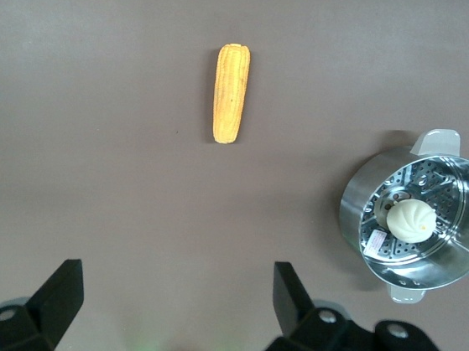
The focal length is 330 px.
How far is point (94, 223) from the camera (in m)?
0.60
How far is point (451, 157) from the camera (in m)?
0.51
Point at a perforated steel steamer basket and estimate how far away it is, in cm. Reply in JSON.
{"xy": [356, 209], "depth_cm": 54.3}
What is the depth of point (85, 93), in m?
0.54
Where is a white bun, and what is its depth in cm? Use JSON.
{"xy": [411, 220], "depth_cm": 56.1}
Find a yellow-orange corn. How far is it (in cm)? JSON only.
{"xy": [231, 92], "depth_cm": 50.4}
